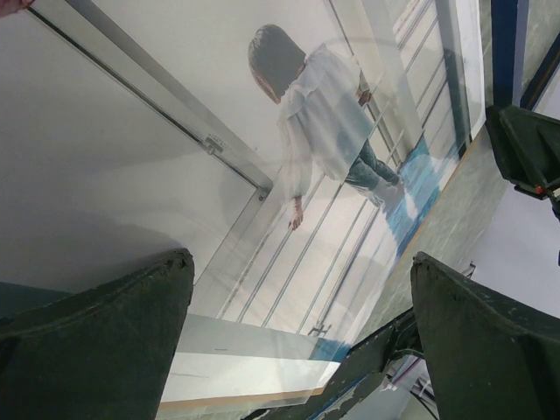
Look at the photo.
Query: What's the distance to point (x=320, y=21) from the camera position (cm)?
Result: 15.0 cm
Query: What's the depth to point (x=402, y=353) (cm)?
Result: 49.3 cm
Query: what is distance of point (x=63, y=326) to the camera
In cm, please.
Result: 7.8 cm
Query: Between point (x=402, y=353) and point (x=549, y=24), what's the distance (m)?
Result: 0.444 m
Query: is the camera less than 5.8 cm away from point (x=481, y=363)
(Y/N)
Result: N
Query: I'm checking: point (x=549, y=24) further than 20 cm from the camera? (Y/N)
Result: Y
